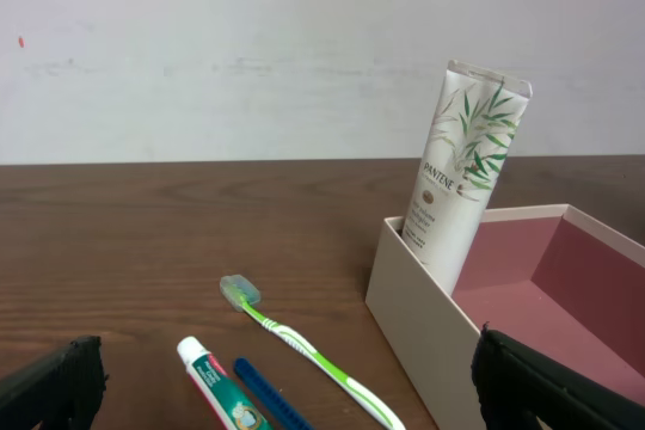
Question: Lateral shift needed to align the end effector with the tube at (484, 99)? Measure in meters. Return JSON. Count right as positive.
Answer: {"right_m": 0.120}

Question: Let me know the depth of the tube at (484, 99). Measure in meters. Return JSON.
Answer: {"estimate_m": 0.228}

Question: camera image wise should i go up or down to be aiming at the tube at (484, 99)
Return JSON.
Answer: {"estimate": "up"}

